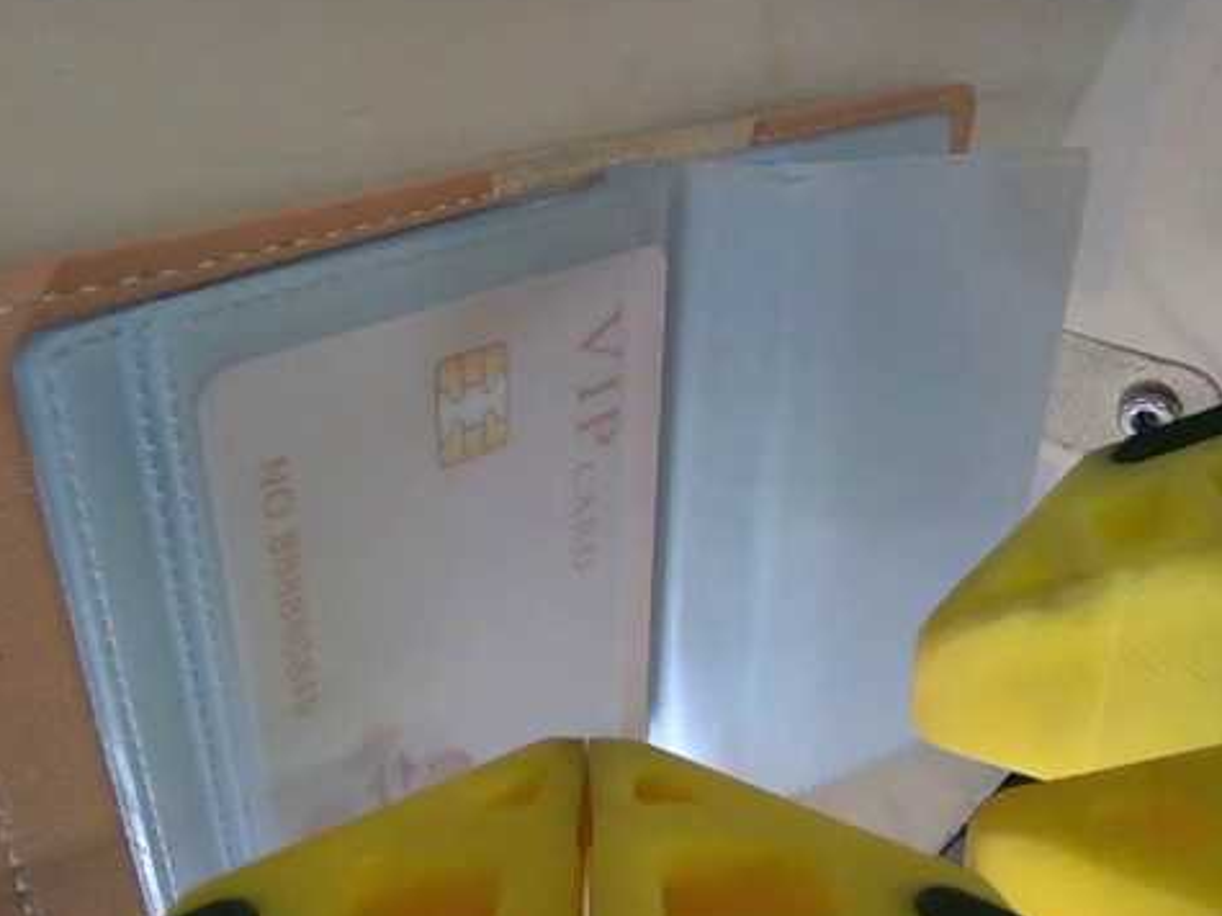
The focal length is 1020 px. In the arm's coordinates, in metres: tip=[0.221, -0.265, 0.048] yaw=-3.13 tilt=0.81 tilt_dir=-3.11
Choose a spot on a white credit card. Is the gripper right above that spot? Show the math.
White credit card: at (433, 477)
Where the gripper would land: (430, 680)
Gap right in the picture ~ 0.003 m
Gap up in the picture ~ 0.024 m
Picture right, in the arm's axes = (cos(yaw), sin(yaw)) = (cos(-3.13), sin(-3.13)) = (-1.000, -0.012)
Picture up, in the arm's axes = (-sin(yaw), cos(yaw)) = (0.012, -1.000)
Move = gap right * picture right + gap up * picture up = 0.003 * (-1.000, -0.012) + 0.024 * (0.012, -1.000) = (-0.003, -0.024) m
New position = tip + move = (0.221, -0.265) + (-0.003, -0.024) = (0.218, -0.289) m
Length of the move = sqrt((-0.003)**2 + (-0.024)**2) = 0.024 m
Lined up (within 0.02 m)? 0.024 >= 0.02, so no
